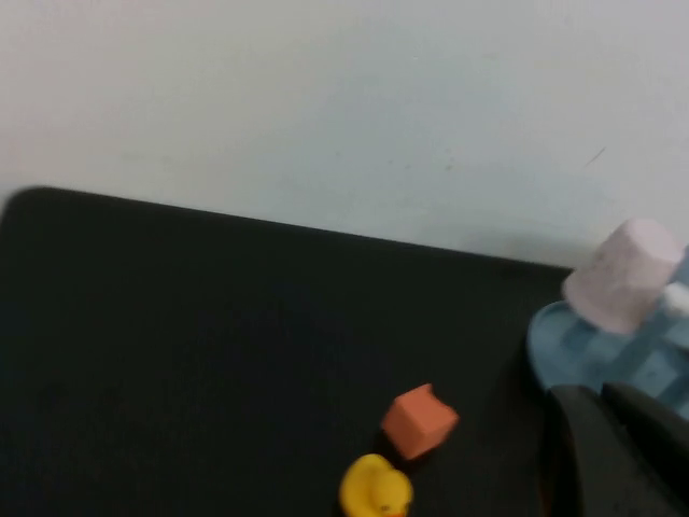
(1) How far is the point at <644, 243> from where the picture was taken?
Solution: 56.0cm
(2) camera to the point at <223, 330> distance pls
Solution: 56.8cm
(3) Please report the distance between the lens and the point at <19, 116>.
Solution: 58.1cm
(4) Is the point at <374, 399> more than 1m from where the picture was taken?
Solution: nope
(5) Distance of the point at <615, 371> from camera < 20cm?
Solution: nope
